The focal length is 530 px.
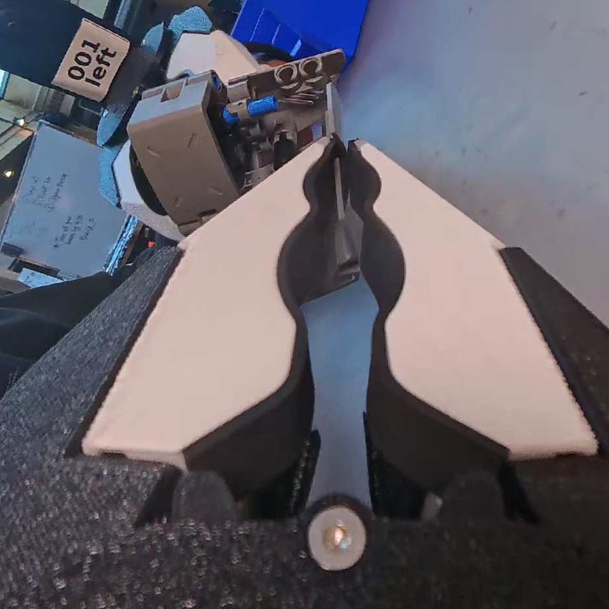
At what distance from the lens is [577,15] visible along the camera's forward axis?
16.6 centimetres

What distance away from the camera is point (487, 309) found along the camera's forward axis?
83mm

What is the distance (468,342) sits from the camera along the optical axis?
78 mm

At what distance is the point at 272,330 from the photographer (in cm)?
8.2

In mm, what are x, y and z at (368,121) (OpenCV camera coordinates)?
(45, -128, 344)

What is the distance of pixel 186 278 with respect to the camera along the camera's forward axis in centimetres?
9.1

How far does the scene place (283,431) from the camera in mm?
77

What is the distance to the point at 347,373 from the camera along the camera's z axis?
0.844 feet

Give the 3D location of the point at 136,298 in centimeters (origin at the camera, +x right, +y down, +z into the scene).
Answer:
(-2.6, -0.2, 8.8)

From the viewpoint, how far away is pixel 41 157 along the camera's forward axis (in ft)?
9.57

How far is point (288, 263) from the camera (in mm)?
94

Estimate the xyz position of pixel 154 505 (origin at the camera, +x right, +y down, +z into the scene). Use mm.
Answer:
(-16, 21, 66)
